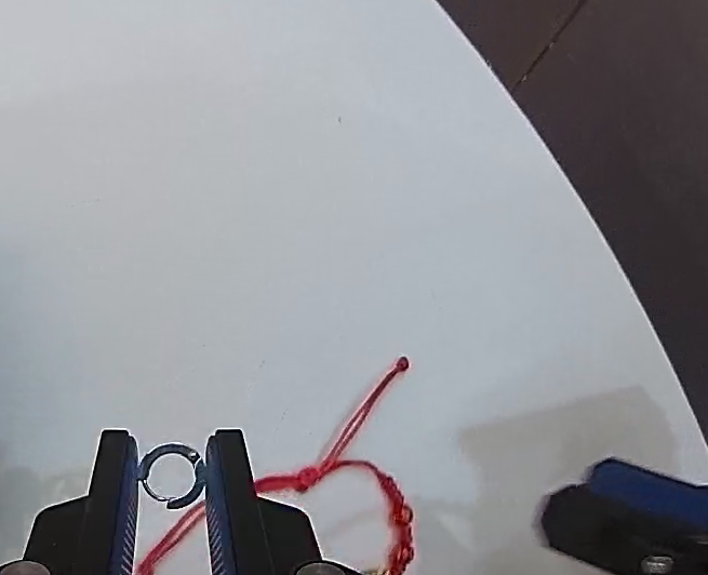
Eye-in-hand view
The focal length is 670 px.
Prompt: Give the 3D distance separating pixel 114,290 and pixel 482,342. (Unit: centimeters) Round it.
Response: 14 cm

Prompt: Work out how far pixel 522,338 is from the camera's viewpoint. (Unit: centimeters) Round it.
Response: 27 cm

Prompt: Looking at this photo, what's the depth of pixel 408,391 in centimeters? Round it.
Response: 24 cm

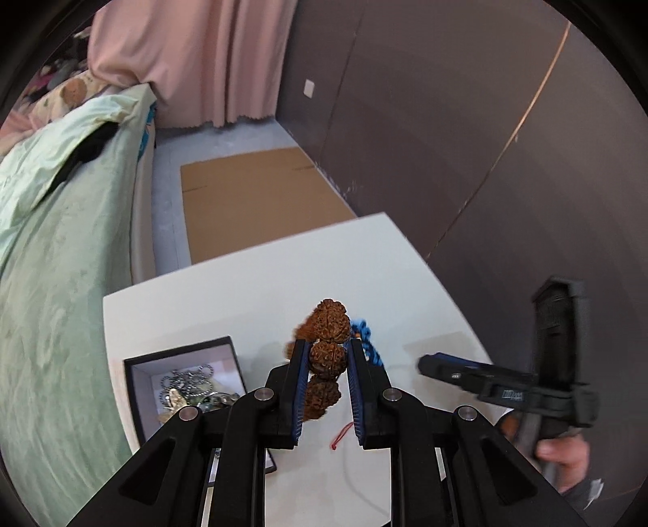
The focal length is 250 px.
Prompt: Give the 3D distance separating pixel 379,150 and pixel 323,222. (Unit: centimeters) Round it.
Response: 37 cm

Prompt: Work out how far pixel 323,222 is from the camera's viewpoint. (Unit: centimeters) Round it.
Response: 101 cm

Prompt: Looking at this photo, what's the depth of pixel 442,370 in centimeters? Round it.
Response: 18 cm

